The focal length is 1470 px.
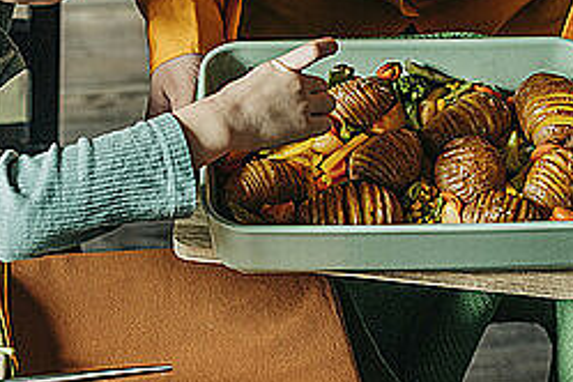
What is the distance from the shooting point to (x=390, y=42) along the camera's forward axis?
1311 mm

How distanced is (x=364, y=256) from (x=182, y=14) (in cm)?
48

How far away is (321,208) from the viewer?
117 cm

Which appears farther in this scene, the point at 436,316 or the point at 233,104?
the point at 436,316

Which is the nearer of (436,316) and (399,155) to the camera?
(399,155)

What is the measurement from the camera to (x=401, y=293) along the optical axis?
60.6 inches

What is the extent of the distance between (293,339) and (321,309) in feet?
0.14

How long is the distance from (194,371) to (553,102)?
38 cm

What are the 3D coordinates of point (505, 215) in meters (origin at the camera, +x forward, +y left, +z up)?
(1.15, -0.17, -0.02)

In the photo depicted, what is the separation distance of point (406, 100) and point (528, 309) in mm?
428

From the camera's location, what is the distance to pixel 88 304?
3.81 ft

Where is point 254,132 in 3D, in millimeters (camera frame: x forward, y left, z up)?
(1169, 26, 47)

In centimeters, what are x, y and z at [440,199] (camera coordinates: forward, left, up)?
(119, -12, -1)

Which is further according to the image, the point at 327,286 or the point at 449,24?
the point at 449,24

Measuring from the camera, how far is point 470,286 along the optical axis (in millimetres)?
1154

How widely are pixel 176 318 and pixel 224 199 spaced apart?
0.10 meters

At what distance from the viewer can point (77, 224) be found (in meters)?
1.17

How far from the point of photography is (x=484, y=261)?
45.0 inches

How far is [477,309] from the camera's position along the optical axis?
4.86 feet

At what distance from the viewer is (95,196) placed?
116 centimetres

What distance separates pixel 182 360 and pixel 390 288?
44 cm
